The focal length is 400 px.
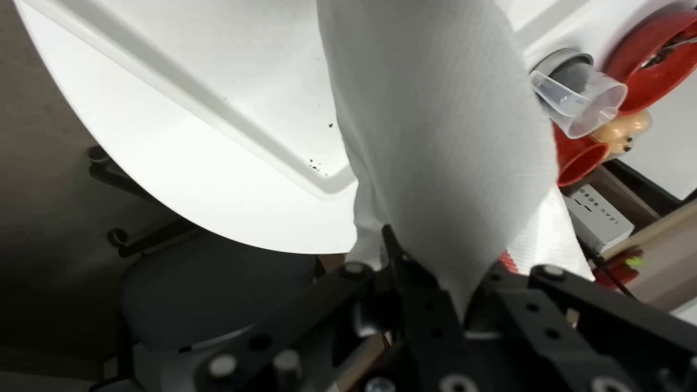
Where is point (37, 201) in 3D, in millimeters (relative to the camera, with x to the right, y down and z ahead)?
(-881, 13, 1131)

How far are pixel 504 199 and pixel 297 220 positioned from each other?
0.451m

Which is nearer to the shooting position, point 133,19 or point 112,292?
point 133,19

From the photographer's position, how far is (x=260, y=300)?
1.063 m

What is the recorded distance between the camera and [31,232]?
1.200 meters

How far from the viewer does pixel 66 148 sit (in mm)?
1049

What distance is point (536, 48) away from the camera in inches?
18.07

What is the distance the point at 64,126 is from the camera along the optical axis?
1.007 meters

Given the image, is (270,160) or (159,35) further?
(270,160)

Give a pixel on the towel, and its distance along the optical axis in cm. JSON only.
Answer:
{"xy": [435, 120], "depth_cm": 12.1}

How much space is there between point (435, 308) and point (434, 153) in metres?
0.049

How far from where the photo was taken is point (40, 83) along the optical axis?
3.005 feet

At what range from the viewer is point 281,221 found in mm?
541

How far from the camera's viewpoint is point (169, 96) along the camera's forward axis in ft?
1.018

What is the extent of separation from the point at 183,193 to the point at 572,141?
53.1 cm

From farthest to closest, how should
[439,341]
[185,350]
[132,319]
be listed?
[185,350] → [132,319] → [439,341]

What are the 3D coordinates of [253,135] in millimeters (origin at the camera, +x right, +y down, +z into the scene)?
(-92, -59, 386)

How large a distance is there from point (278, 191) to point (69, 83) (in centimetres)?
24.0
